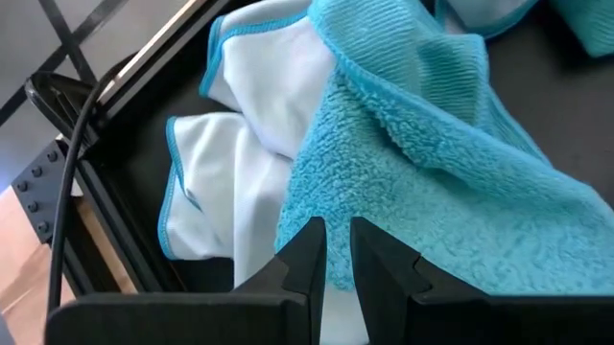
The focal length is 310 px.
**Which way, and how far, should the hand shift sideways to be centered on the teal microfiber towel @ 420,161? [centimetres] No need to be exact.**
4 centimetres right

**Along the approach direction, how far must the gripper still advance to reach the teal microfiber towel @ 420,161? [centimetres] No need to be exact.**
3 centimetres

